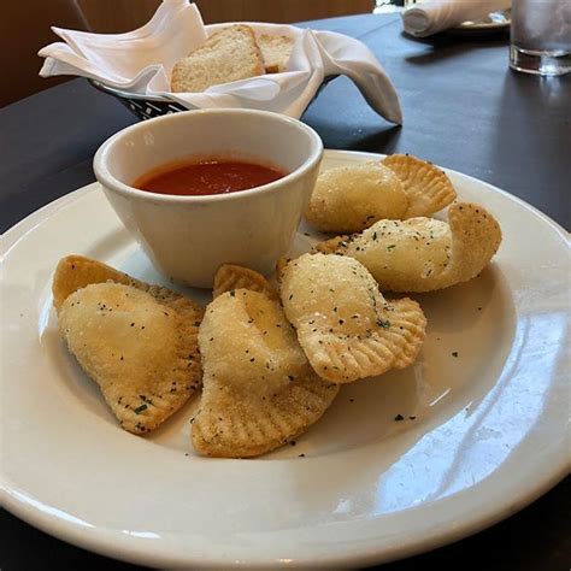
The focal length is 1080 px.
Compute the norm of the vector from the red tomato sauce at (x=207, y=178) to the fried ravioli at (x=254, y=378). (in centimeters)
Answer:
Around 13.2 cm.
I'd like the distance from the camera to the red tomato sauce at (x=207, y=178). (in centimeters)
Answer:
Around 52.0 cm.
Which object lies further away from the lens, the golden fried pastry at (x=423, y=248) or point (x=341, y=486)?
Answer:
The golden fried pastry at (x=423, y=248).
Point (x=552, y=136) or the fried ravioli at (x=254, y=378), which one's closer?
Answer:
The fried ravioli at (x=254, y=378).
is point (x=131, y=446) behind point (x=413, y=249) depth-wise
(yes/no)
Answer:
No.
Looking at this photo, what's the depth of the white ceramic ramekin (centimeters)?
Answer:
Around 46.6 cm.
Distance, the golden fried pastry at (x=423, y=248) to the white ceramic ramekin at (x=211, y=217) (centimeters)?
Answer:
Around 9.5 cm.
